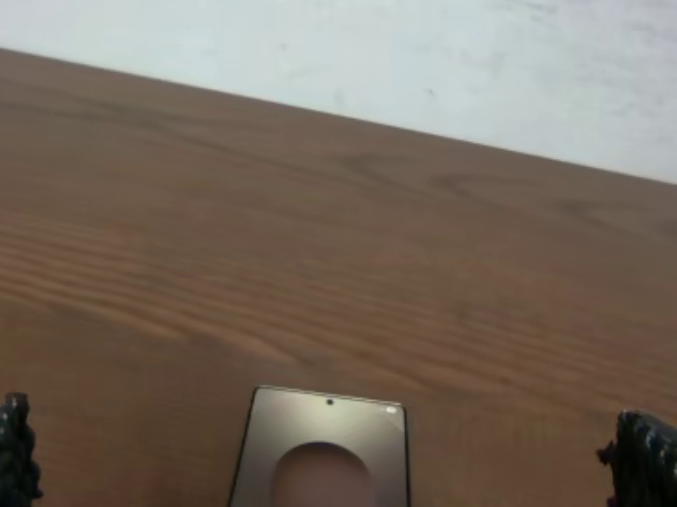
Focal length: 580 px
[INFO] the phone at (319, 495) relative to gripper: 0.7 centimetres left, 13.7 centimetres down, 10.5 centimetres forward
